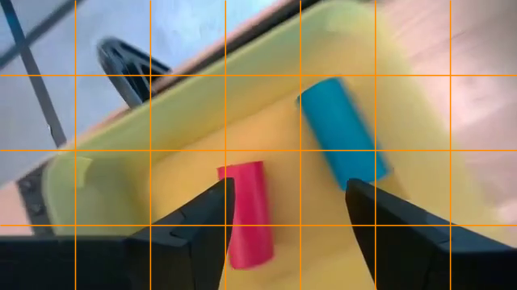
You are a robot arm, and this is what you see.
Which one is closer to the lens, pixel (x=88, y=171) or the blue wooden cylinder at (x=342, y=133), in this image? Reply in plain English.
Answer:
Pretty sure it's the blue wooden cylinder at (x=342, y=133).
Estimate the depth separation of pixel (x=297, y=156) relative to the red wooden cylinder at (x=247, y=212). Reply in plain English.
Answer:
2.4 cm behind.
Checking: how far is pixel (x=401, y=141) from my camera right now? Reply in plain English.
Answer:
Close to 16.1 cm.
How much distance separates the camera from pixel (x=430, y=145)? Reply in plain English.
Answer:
Maybe 15.7 cm.
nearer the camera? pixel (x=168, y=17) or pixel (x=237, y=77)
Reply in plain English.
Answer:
Pixel (x=237, y=77) is nearer the lens.
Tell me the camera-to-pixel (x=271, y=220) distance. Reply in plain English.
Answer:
It's about 17.7 cm away.
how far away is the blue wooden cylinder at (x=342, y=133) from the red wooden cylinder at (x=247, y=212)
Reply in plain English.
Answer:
I'd say 7.0 cm.
